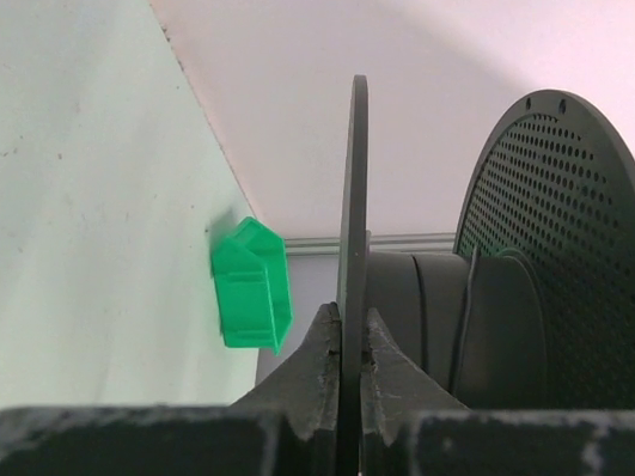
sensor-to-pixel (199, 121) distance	28 in.
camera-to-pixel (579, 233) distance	5 in.
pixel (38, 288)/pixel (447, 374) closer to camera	Pixel (447, 374).
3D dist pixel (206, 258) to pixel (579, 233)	24 in.
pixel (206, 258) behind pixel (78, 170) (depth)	10 in.
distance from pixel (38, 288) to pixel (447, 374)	14 in.
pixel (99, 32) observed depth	19 in.
